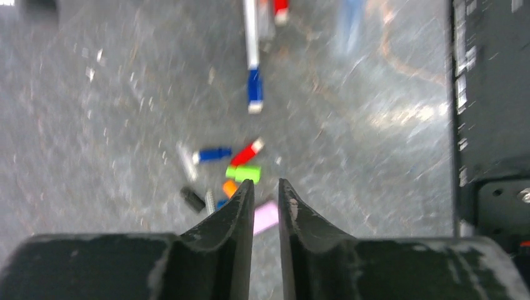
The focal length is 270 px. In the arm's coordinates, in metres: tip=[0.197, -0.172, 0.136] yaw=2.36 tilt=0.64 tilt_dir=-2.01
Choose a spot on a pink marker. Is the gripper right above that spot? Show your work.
Pink marker: at (265, 212)
Going straight down, the gripper lands at: (297, 133)
Gap right in the picture ≈ -0.029 m
Gap up in the picture ≈ -0.082 m
Picture right, in the arm's axes = (cos(yaw), sin(yaw)) = (cos(2.36), sin(2.36)) = (-0.710, 0.704)
Picture up, in the arm's axes = (-sin(yaw), cos(yaw)) = (-0.704, -0.710)
Move = gap right · picture right + gap up · picture up = -0.029 · (-0.710, 0.704) + (-0.082) · (-0.704, -0.710) = (0.078, 0.038) m
Target = tip + move = (0.197, -0.172) + (0.078, 0.038) = (0.275, -0.134) m
Length of the move = √(0.078² + 0.038²) = 0.087 m
Lined up (within 0.02 m)? 0.087 ≥ 0.02, so no
